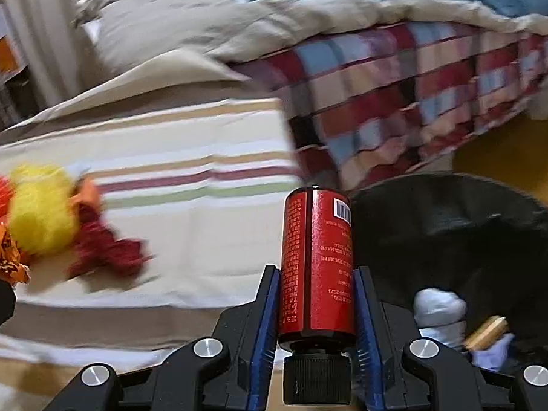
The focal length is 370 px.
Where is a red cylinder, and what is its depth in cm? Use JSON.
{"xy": [315, 329], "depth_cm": 9.7}
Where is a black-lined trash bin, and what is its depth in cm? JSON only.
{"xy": [473, 236], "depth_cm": 37.2}
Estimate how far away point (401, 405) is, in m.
0.063
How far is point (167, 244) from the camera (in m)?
0.229
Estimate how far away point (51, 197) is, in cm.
20.4
